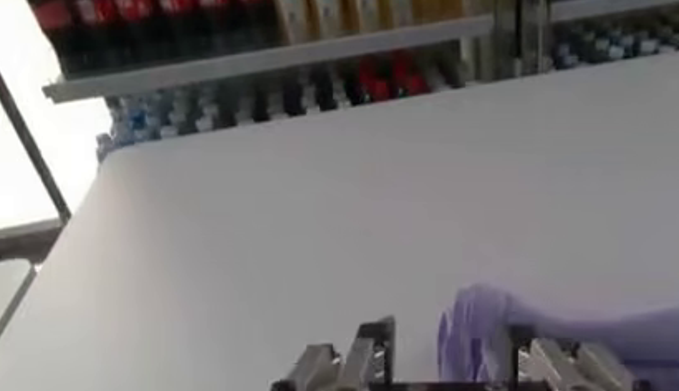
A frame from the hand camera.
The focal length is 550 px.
Is the spot at (626, 229) more in the foreground than the spot at (341, 159)? Reply YES or NO.
YES
What distance separates the spot at (341, 159) from the spot at (287, 139), in cm? Round it.
8
Depth estimate for the spot at (111, 352), please. (in cm) Round it.
38
Can you estimate how far the spot at (73, 4) is from the spot at (626, 229), in cm? Round it.
104
